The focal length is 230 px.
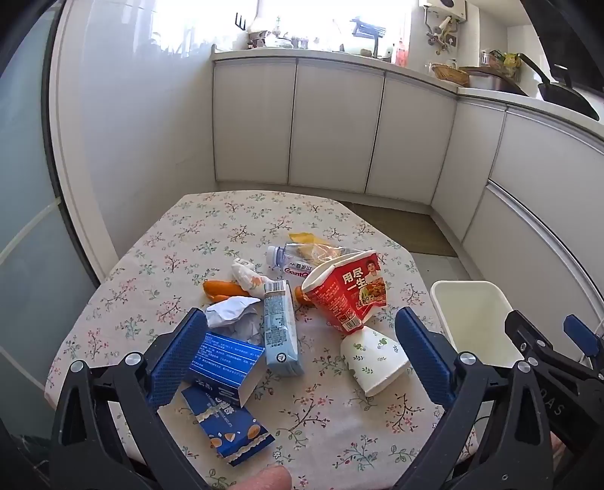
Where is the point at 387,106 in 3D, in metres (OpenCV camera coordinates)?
(0.405, -0.657, 0.898)

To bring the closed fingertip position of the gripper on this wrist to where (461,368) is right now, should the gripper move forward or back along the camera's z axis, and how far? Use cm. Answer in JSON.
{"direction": "back", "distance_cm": 7.6}

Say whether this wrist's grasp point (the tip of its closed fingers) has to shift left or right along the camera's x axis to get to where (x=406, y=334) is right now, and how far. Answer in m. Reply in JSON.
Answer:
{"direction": "right", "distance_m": 0.046}

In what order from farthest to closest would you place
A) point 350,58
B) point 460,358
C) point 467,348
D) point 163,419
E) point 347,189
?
point 347,189, point 350,58, point 467,348, point 163,419, point 460,358

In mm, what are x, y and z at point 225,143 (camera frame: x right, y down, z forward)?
(-388, -523, 1060)

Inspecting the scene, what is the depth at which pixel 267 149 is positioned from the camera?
107.5 centimetres

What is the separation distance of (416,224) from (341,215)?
752 mm

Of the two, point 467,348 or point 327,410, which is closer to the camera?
point 327,410

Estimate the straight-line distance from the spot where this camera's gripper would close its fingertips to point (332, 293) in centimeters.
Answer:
15.2

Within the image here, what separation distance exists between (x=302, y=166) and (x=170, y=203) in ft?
2.136

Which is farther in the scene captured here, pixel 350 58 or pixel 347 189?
pixel 347 189

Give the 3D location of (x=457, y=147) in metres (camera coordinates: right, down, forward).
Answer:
(0.762, -0.487, 0.877)

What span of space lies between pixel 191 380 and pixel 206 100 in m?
1.112

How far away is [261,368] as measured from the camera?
8.82 inches

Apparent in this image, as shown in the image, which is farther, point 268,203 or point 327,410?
point 268,203

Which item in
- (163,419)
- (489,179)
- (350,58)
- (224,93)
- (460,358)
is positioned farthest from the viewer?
(224,93)

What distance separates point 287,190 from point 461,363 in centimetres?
121.8

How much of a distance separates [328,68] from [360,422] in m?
1.175

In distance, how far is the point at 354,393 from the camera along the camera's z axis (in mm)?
240

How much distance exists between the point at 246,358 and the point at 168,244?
0.341m

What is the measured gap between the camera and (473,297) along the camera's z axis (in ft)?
1.383

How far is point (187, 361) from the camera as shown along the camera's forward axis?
8.3cm

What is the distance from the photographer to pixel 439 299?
1.367 ft

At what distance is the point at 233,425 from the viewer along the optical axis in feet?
0.590

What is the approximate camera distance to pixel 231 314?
25.4 cm

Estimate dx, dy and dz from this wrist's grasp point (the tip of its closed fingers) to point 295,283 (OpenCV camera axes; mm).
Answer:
(-10, 27, 259)

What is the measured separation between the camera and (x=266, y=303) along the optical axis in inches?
11.19
